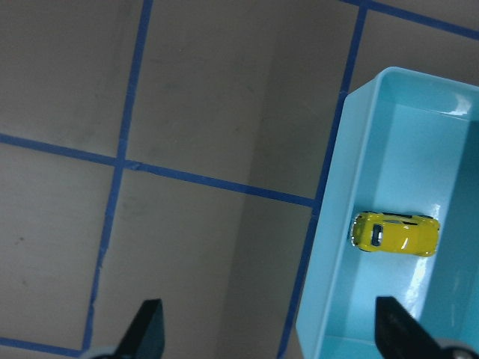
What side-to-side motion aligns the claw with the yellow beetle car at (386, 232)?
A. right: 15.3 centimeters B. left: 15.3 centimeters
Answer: A.
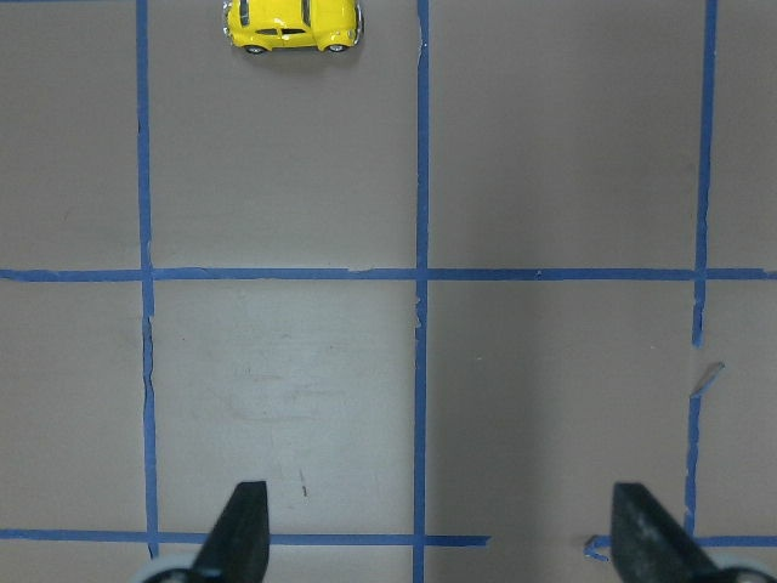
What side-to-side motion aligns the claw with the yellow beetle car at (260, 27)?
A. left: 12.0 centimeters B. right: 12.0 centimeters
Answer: A.
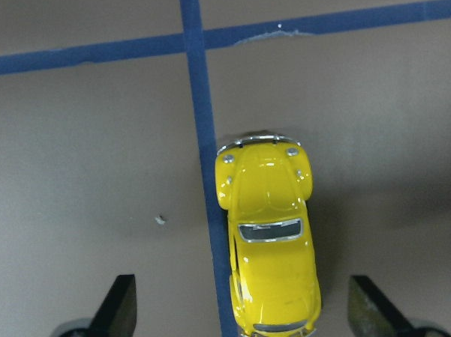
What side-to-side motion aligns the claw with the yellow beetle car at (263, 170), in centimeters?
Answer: Right: 1.2 centimeters
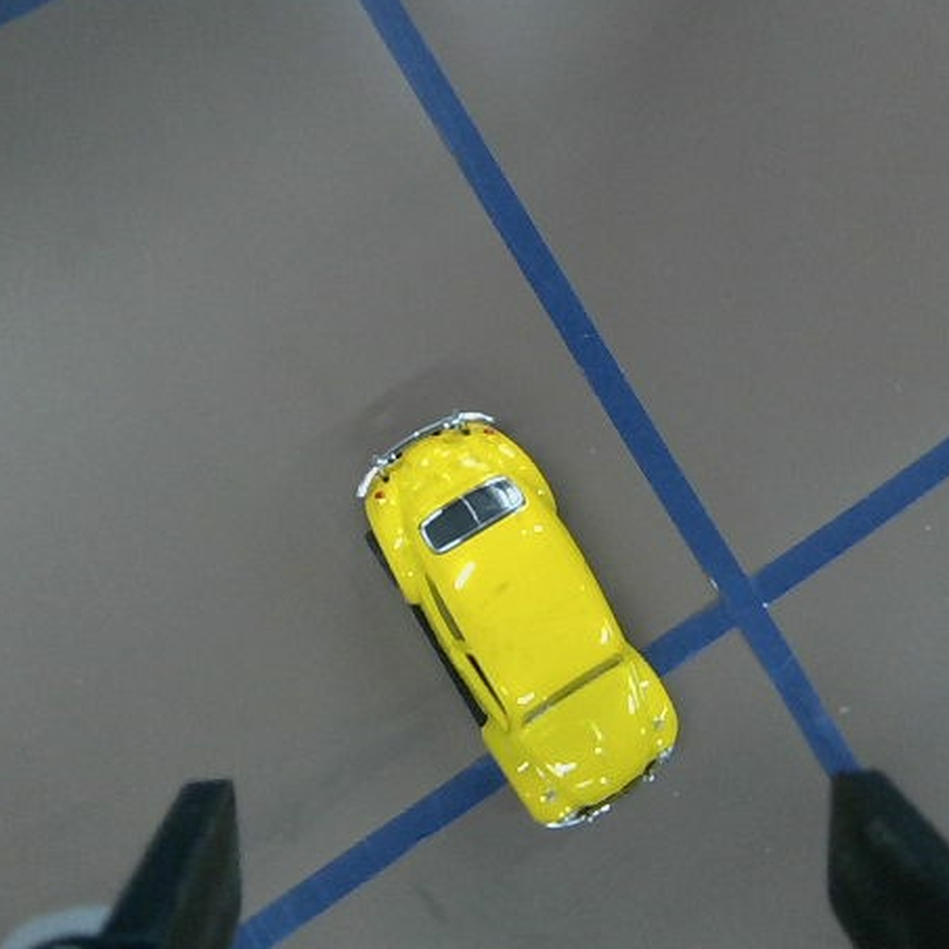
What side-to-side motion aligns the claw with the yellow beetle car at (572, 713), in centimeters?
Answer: Right: 1.7 centimeters
